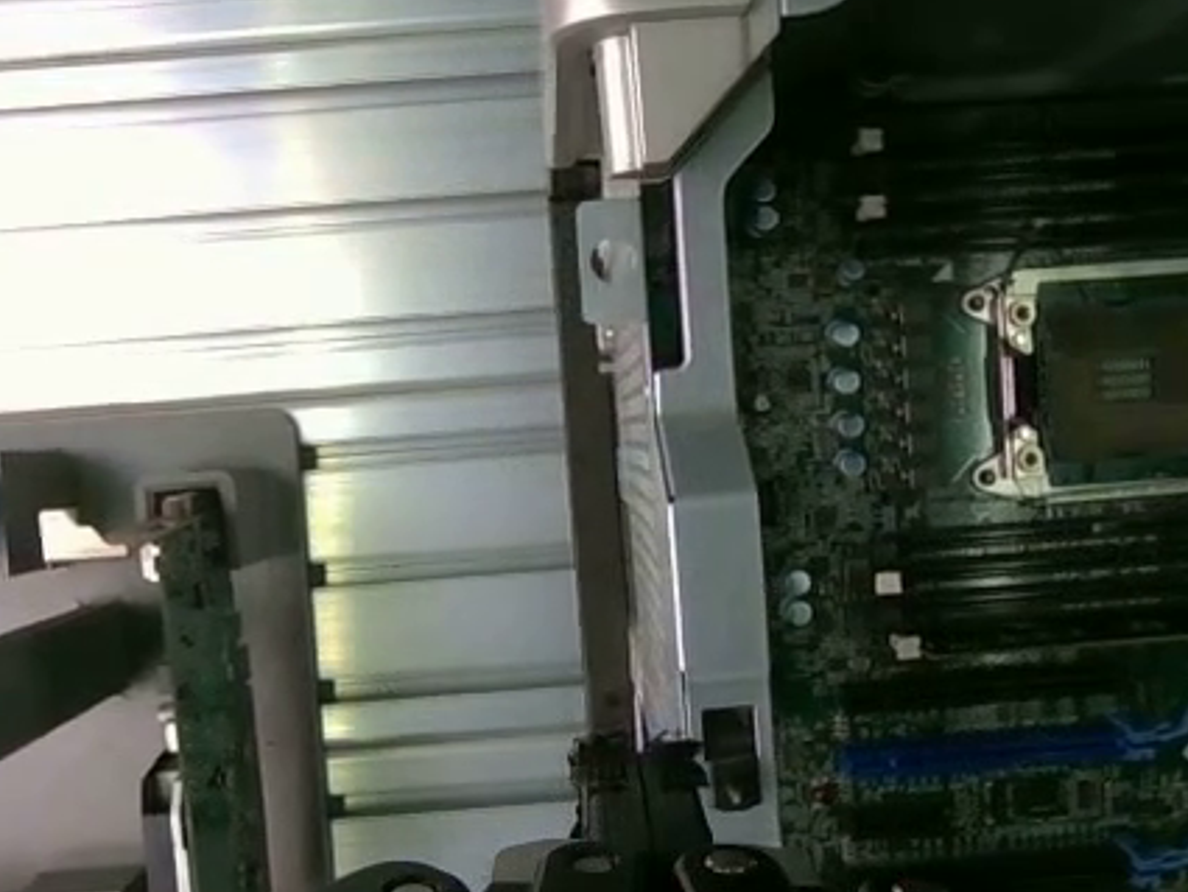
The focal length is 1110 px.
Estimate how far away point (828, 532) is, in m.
0.35
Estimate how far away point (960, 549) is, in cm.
35.3
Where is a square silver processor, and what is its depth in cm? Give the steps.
Pixel: (1122, 376)
Edges: (1106, 266), (1121, 495)
Apparent size = √((1121 - 1106)² + (495 - 266)²) = 229 px
Physical size ≈ 7.4 cm
Depth = focal length × physical size / apparent size = 1110 × 7.4 / 229 = 35.9 cm
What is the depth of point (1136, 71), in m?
0.33
